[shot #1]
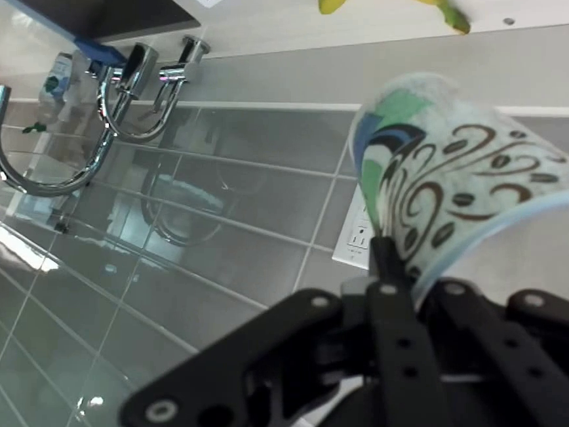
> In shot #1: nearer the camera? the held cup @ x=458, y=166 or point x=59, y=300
the held cup @ x=458, y=166
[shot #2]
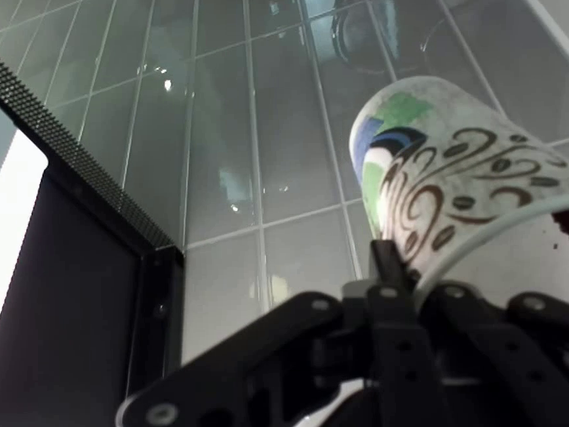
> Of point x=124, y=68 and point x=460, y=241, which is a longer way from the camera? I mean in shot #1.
point x=124, y=68
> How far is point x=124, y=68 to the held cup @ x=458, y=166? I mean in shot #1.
approximately 1168 mm
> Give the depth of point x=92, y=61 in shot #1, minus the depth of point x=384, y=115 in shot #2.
1106 mm
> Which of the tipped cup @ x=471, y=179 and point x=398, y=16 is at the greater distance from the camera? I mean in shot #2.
point x=398, y=16
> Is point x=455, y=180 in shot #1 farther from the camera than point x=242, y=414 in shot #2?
yes
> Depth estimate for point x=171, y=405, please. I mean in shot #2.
approximately 87 mm
